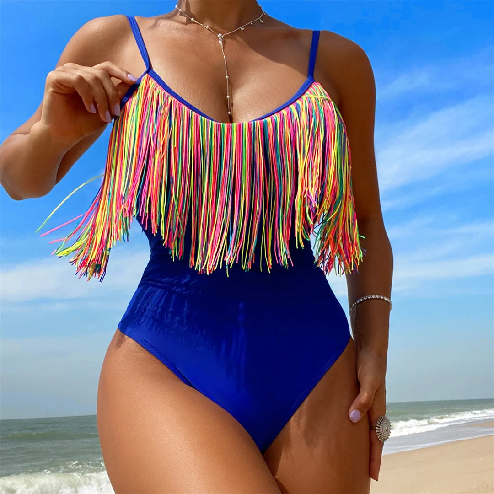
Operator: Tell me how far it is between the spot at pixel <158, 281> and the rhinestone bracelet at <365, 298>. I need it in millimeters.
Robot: 318
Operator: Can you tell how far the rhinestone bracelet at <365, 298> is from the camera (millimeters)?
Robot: 1268
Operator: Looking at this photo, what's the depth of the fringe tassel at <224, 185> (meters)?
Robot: 1.150
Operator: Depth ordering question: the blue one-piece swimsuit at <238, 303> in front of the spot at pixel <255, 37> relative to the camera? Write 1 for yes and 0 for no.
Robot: 1
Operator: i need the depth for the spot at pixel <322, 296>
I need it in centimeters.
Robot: 118.3
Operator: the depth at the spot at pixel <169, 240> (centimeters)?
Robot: 113.8
